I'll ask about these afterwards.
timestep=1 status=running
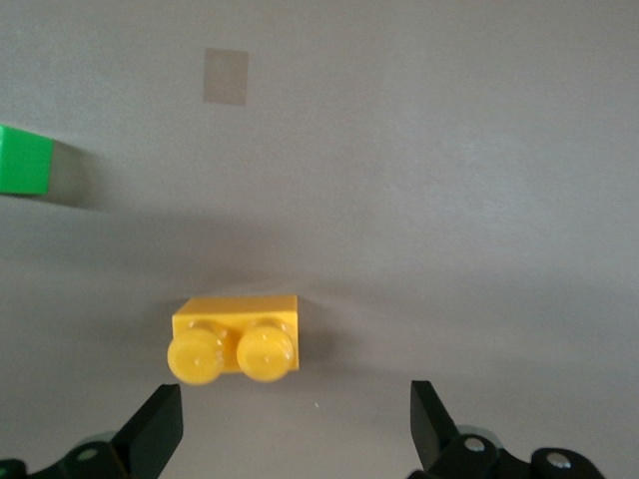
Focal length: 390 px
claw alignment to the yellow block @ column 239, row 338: left by 3.2 cm / up by 1.2 cm
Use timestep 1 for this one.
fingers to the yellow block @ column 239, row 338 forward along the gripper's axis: 3.0 cm
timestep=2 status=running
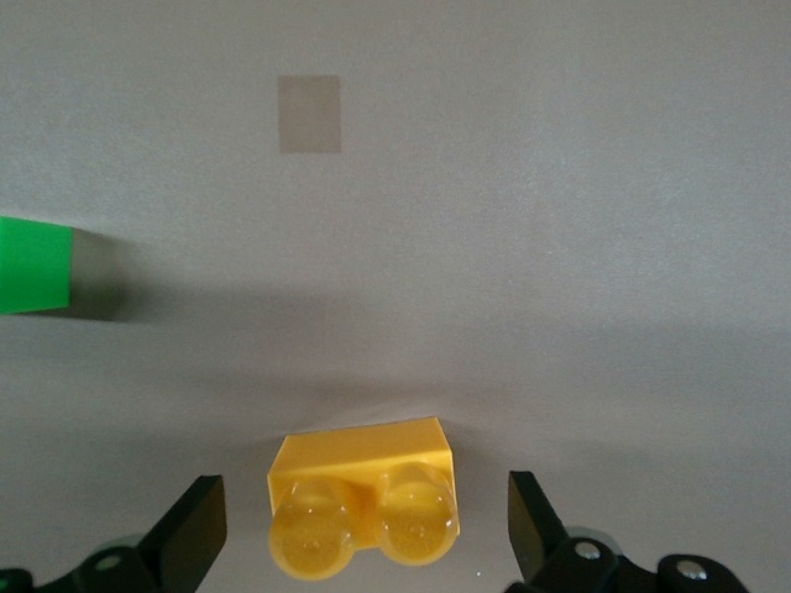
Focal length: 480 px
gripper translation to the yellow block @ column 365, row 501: left by 0.1 cm / down by 0.3 cm / back by 0.6 cm
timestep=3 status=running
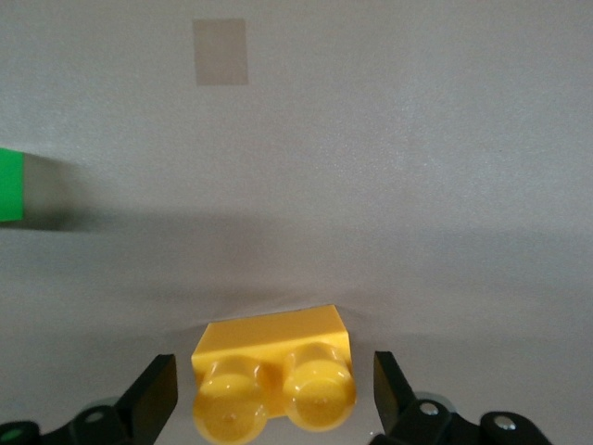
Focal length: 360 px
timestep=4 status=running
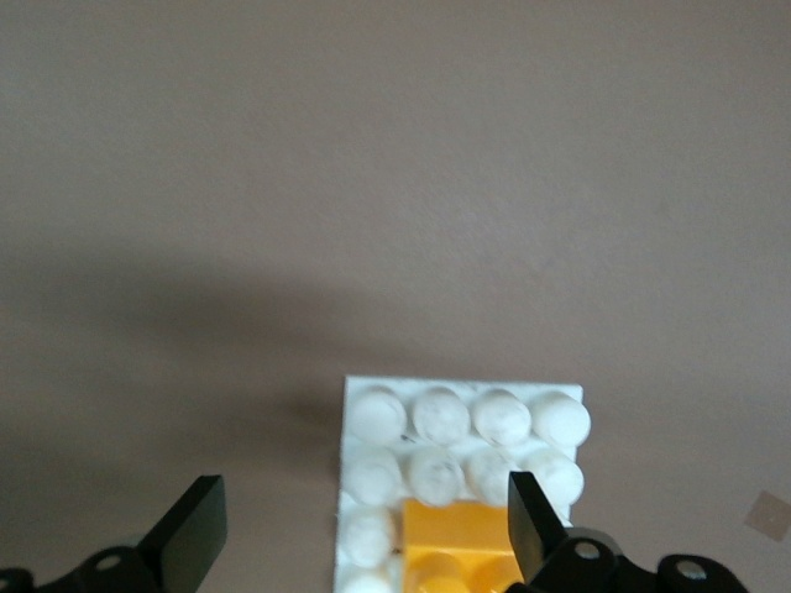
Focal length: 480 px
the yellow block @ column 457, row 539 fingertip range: 8.4 cm
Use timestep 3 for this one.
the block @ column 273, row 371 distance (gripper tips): 2.5 cm
